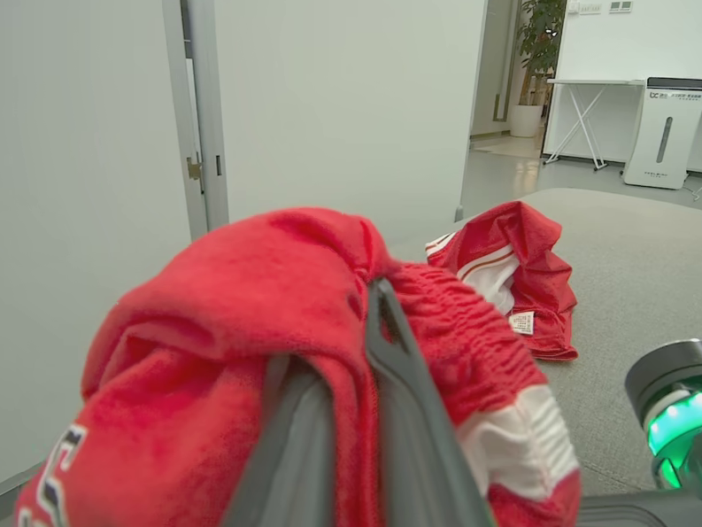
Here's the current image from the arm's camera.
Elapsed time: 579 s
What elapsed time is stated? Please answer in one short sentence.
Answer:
The stated elapsed time is 579 seconds.
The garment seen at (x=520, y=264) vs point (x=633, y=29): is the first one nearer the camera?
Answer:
yes
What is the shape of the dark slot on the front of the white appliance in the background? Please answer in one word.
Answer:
Oblong
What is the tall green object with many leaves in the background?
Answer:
It is a potted plant.
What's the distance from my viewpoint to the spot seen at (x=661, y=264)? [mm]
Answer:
about 673 mm
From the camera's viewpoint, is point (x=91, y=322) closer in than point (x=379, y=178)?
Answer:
yes
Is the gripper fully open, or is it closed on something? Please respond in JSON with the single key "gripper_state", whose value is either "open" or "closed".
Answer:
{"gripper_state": "closed"}
